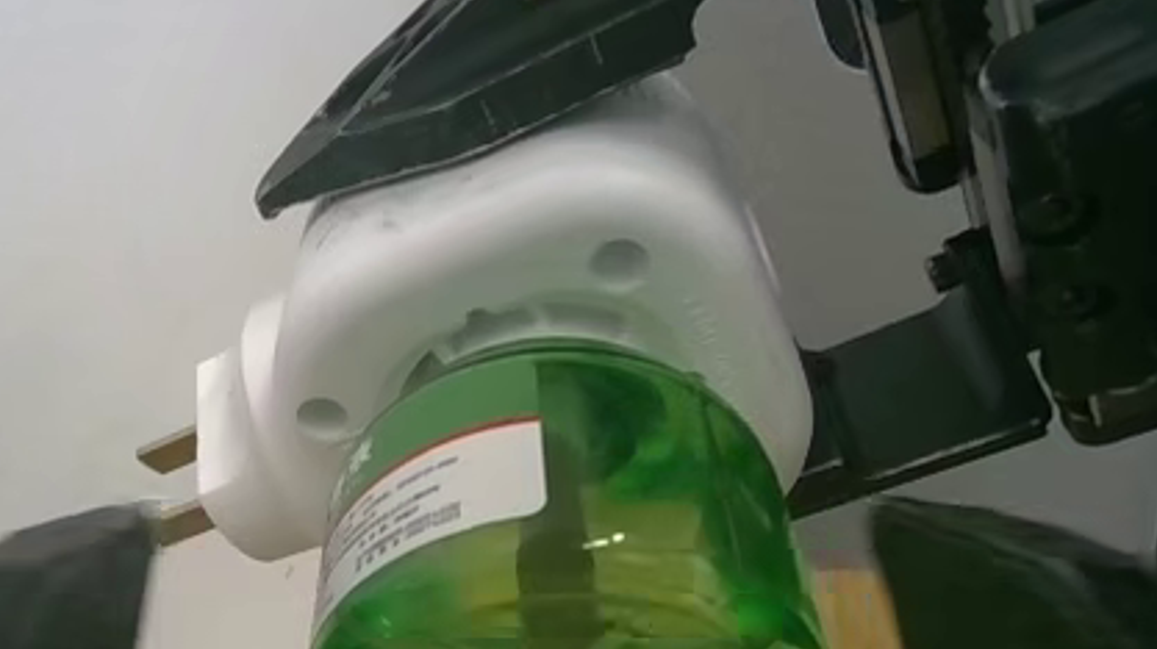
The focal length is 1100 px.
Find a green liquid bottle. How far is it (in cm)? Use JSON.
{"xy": [567, 647], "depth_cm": 8.6}
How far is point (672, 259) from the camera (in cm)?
9.9
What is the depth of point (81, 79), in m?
0.285
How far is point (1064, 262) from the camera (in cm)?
9.5
